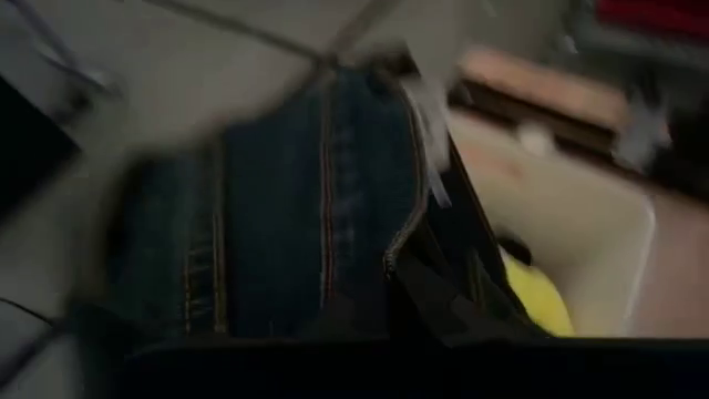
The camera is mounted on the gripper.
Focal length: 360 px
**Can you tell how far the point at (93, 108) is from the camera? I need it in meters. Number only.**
1.823

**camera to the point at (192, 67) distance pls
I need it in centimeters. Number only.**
193.0

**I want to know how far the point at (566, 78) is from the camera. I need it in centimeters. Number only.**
67.3

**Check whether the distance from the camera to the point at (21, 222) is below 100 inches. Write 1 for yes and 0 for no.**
1

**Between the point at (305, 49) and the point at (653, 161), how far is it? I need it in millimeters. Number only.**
1729

